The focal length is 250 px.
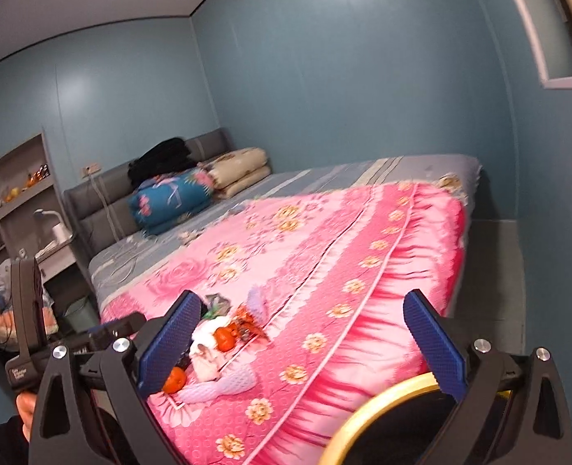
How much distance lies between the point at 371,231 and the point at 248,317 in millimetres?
456

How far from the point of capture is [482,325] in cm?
73.0

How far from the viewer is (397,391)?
0.798ft

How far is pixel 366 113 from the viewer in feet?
5.131

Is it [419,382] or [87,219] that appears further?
[87,219]

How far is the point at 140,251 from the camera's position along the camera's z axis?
1.482m

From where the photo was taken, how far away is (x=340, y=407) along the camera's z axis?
1.010 ft

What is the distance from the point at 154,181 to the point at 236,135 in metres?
1.206

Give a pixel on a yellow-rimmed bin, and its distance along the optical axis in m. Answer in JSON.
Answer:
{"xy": [367, 417], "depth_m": 0.229}

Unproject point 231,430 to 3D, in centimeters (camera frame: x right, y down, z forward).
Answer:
(-9.5, 32.3, 31.2)

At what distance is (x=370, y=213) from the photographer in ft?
2.833

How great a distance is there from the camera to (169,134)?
2.261 meters

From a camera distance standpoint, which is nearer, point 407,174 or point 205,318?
point 205,318

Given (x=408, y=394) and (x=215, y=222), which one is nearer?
(x=408, y=394)

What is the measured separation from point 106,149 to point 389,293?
8.043 ft

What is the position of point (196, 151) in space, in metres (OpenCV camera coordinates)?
(-0.921, -0.810, 2.385)

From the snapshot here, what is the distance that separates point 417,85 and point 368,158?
66.0 centimetres

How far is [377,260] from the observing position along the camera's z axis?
24.32 inches
